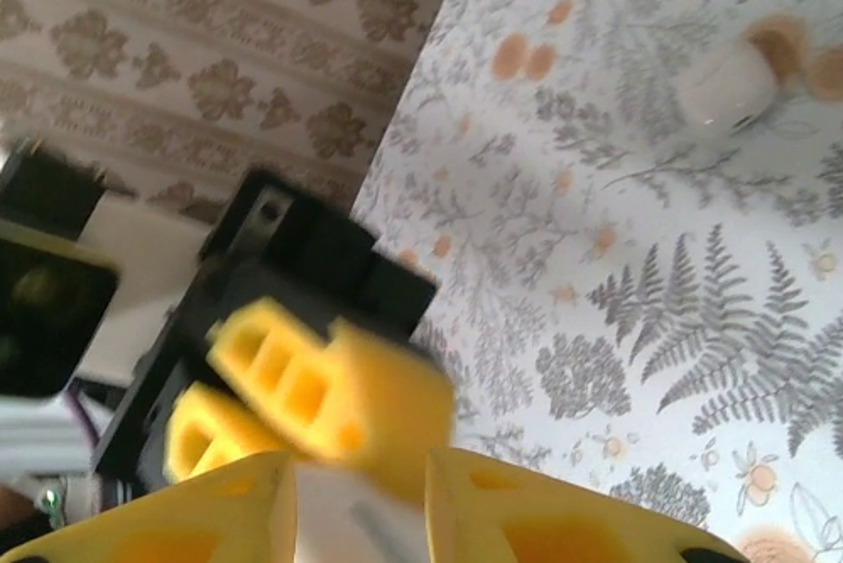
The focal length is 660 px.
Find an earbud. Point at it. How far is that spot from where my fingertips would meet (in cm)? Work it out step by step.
Where the fingertips would meet: pixel (361, 479), depth ≈ 9.3 cm
Earbud: pixel (728, 85), depth ≈ 33.0 cm
Ahead = object depth − fingertip depth = 33.0 − 9.3 = 23.7 cm
Right of the fingertips ≈ 18.9 cm
Down from the fingertips ≈ -10.7 cm
Total distance = √(ahead² + right² + down²) = √(23.7² + 18.9² + (-10.7)²) = 32.1 cm
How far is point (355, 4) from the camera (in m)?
0.697
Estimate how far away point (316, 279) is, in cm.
19.3
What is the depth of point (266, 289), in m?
0.156
